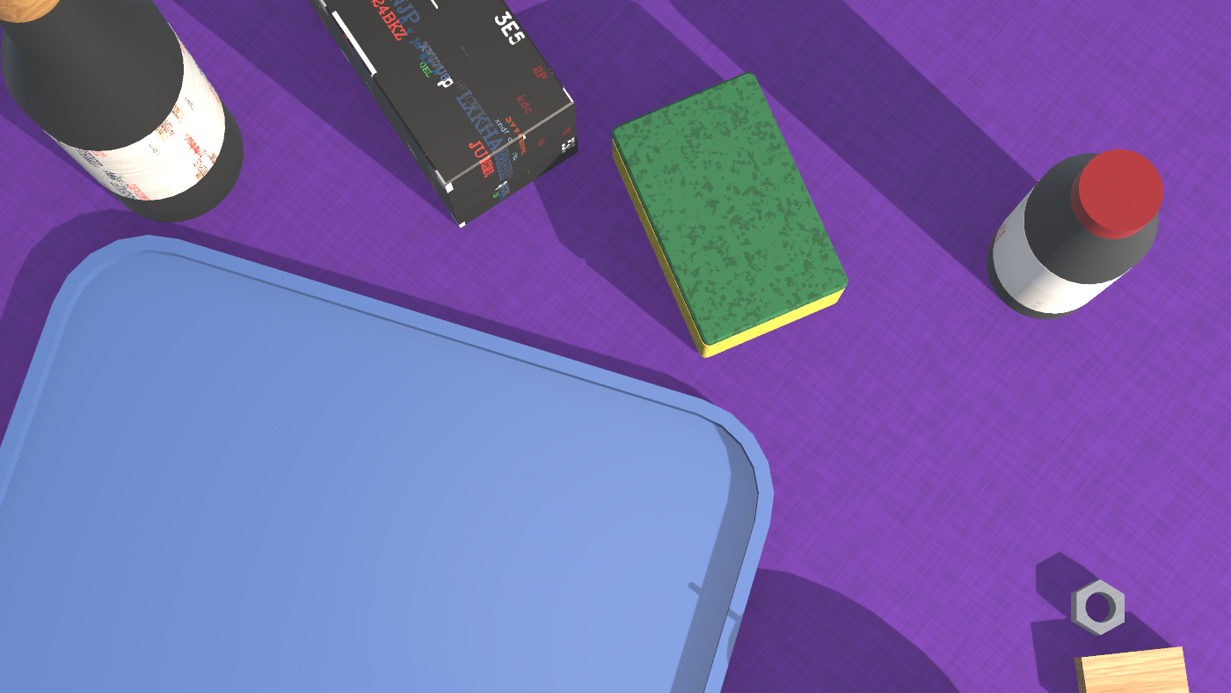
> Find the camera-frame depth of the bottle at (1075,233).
approximately 71.1 cm
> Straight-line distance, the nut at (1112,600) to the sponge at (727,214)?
approximately 22.0 cm
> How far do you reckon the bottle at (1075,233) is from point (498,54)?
approximately 23.0 cm
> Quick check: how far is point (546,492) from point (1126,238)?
approximately 25.3 cm
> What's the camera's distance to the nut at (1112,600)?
approximately 78.6 cm
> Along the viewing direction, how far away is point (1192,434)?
approximately 80.6 cm
